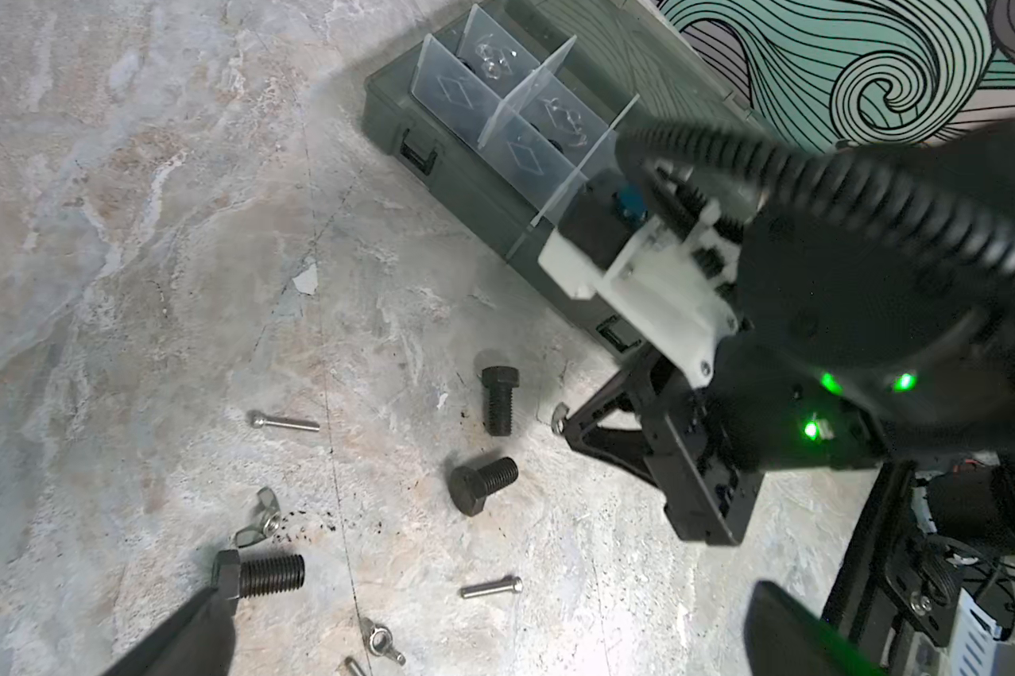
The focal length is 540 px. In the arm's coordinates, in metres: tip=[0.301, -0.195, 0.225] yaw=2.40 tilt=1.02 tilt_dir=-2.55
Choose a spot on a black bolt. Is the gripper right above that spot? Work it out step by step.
Black bolt: at (267, 575)
Spot straight below the gripper: (342, 608)
Error right in the image ~ -0.039 m
Error up in the image ~ 0.013 m
Image right, in the arm's axes = (cos(yaw), sin(yaw)) = (cos(2.40), sin(2.40)) = (-0.737, 0.675)
Image up, in the arm's axes = (-sin(yaw), cos(yaw)) = (-0.675, -0.737)
Move = error right * image right + error up * image up = -0.039 * (-0.737, 0.675) + 0.013 * (-0.675, -0.737) = (0.020, -0.036) m
Goal = tip + move = (0.301, -0.195) + (0.020, -0.036) = (0.321, -0.231) m
Length of the move = sqrt(0.020**2 + (-0.036)**2) = 0.041 m
Lined up (within 0.02 m)? 0.041 >= 0.02, so no
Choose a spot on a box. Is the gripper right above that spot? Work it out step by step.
Box: at (473, 207)
Spot straight below the gripper: (342, 608)
Error right in the image ~ 0.061 m
Error up in the image ~ 0.244 m
Image right, in the arm's axes = (cos(yaw), sin(yaw)) = (cos(2.40), sin(2.40)) = (-0.737, 0.675)
Image up, in the arm's axes = (-sin(yaw), cos(yaw)) = (-0.675, -0.737)
Move = error right * image right + error up * image up = 0.061 * (-0.737, 0.675) + 0.244 * (-0.675, -0.737) = (-0.210, -0.139) m
Goal = tip + move = (0.301, -0.195) + (-0.210, -0.139) = (0.091, -0.334) m
Length of the move = sqrt((-0.210)**2 + (-0.139)**2) = 0.252 m
Lined up (within 0.02 m)? 0.252 >= 0.02, so no
